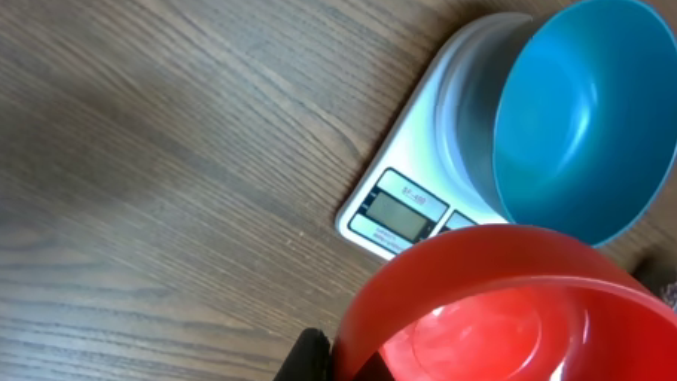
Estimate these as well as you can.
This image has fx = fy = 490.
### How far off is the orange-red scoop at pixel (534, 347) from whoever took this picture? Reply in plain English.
From the lens, the orange-red scoop at pixel (534, 347) is about 9.8 cm away.

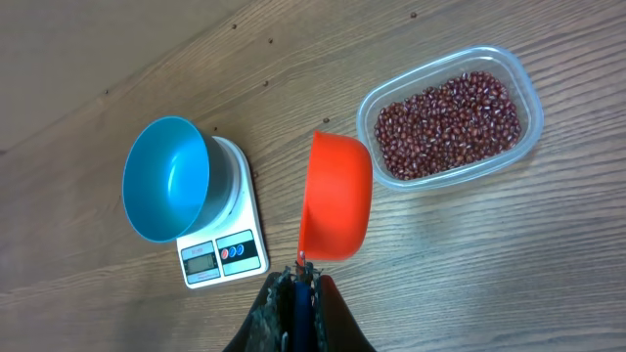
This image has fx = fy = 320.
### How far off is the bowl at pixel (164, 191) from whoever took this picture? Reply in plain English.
From the lens, the bowl at pixel (164, 191) is about 48.8 cm away.

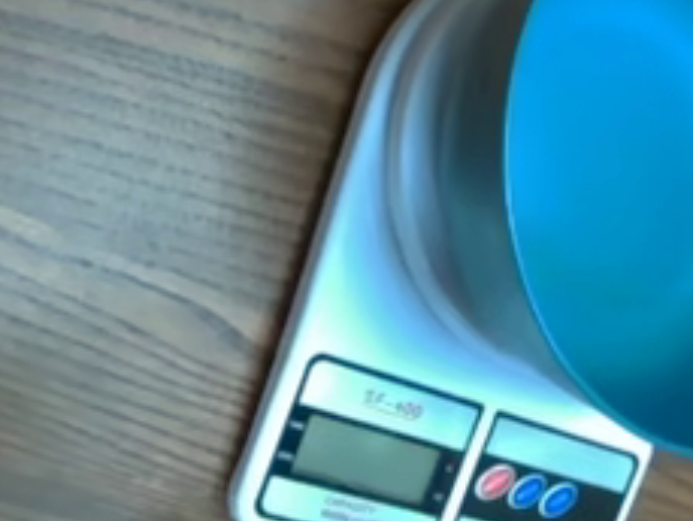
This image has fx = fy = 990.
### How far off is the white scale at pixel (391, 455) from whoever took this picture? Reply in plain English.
From the lens, the white scale at pixel (391, 455) is about 32.2 cm away.

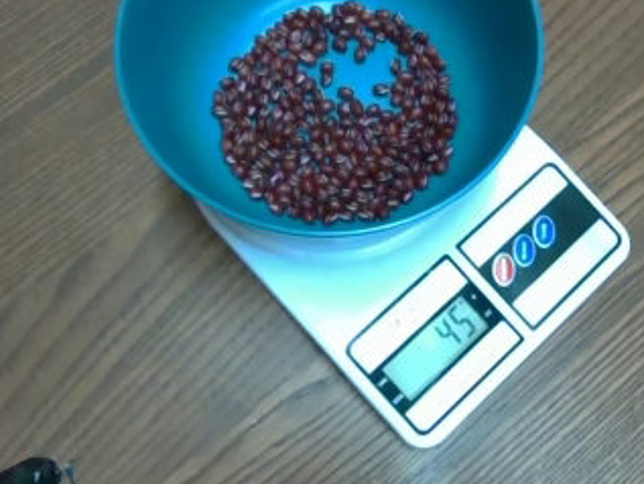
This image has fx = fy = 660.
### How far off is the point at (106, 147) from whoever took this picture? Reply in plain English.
From the lens, the point at (106, 147) is about 36.6 cm away.

